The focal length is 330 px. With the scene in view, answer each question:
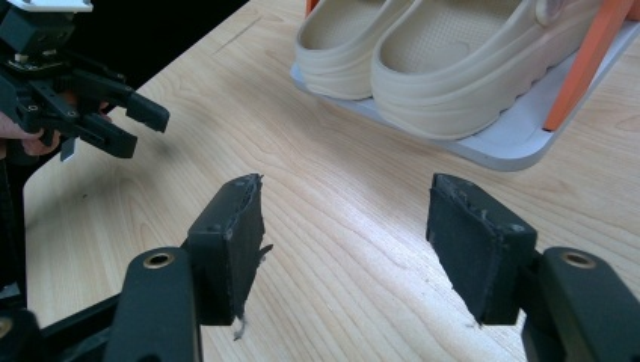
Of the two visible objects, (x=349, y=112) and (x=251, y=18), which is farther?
(x=251, y=18)

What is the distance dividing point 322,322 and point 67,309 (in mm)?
234

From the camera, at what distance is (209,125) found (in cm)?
35.6

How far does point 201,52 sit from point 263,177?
0.964ft

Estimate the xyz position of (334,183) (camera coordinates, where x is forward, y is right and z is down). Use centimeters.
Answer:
(24.8, 1.1, 0.2)

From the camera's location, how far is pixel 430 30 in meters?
0.23

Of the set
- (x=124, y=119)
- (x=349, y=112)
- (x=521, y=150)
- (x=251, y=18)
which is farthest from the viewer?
(x=251, y=18)

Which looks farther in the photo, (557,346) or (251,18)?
(251,18)

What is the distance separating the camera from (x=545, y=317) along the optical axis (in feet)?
0.21

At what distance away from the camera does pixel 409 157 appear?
236 millimetres

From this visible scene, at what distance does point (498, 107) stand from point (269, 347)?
0.669 feet

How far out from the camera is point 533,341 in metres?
0.06

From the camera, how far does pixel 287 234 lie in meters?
0.24

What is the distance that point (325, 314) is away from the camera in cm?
19.5

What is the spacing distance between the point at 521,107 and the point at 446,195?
0.16 metres

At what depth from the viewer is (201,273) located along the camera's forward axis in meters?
0.07

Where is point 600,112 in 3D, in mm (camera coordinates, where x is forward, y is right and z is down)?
(203, 175, -43)
